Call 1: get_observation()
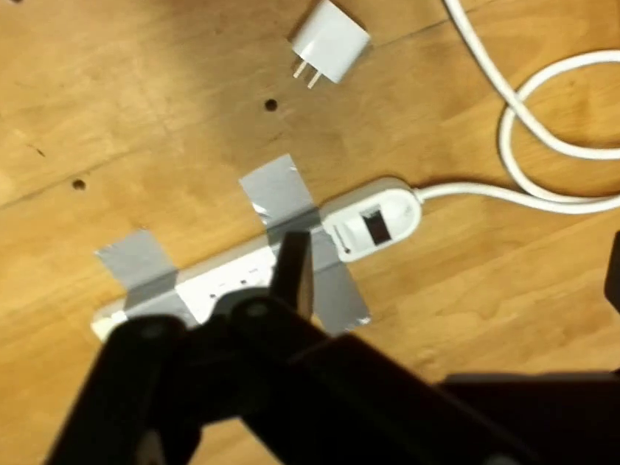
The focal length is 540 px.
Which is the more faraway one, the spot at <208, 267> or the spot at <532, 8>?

the spot at <208, 267>

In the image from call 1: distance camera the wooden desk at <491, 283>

518 mm

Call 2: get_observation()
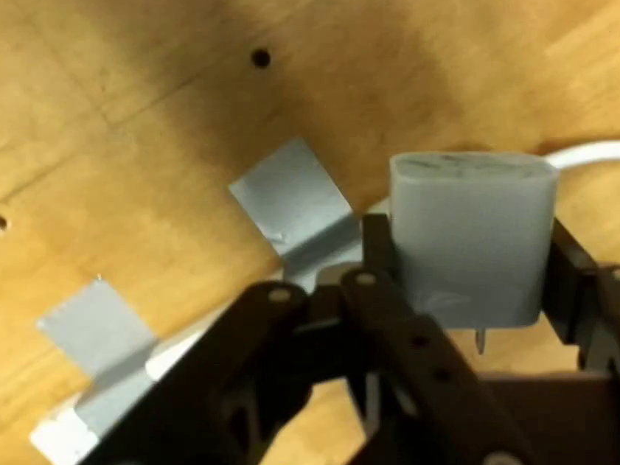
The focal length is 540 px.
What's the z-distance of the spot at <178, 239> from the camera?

296 mm

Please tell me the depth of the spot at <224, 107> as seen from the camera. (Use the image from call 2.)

272 mm

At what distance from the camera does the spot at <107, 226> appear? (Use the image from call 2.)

295 mm

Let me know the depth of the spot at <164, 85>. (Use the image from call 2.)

270 mm

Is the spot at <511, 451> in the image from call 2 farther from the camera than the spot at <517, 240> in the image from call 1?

no

